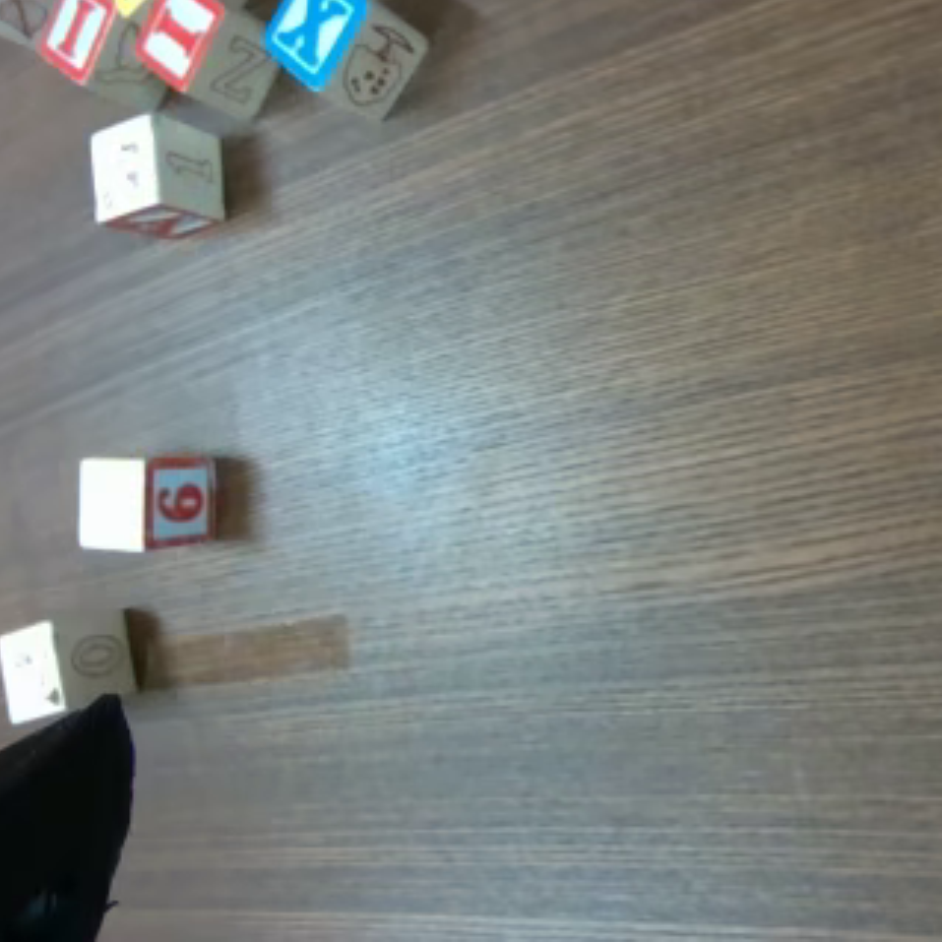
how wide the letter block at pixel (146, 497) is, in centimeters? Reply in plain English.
The letter block at pixel (146, 497): about 2.8 cm.
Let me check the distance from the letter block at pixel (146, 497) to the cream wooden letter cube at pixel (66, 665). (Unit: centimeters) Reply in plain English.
Roughly 6.8 cm in a straight line.
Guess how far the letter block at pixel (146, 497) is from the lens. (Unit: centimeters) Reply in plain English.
Depth: 30.0 cm.
